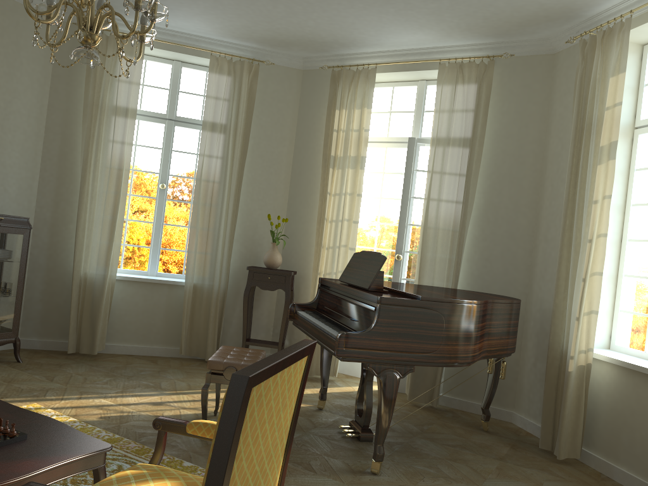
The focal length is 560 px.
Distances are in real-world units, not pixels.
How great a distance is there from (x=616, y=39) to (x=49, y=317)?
5922mm

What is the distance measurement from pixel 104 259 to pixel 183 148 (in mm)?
1628

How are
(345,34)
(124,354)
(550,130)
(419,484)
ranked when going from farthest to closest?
(124,354), (345,34), (550,130), (419,484)

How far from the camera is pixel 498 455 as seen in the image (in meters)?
4.29

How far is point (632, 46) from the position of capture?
15.2ft

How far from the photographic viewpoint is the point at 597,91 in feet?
14.7

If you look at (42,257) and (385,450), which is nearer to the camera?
(385,450)

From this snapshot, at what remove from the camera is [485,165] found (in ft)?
18.2

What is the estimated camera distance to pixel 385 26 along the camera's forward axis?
17.7 feet

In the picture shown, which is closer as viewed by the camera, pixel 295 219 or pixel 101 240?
pixel 101 240

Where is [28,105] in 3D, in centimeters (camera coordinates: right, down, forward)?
(-303, -141, 576)

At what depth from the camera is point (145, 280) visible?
6196 mm

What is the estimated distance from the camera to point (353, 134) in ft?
19.9

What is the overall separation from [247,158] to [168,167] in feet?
3.05

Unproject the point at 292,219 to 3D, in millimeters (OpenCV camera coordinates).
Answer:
(-368, -272, 6601)

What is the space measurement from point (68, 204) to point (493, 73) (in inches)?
182

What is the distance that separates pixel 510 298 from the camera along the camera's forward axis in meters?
4.68

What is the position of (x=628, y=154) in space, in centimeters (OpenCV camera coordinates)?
(252, -73, 464)

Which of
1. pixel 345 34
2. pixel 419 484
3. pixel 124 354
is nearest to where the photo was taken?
pixel 419 484

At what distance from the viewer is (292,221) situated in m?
6.61

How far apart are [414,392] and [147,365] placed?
108 inches

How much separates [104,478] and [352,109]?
15.3 ft

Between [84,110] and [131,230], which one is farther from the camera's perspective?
[131,230]
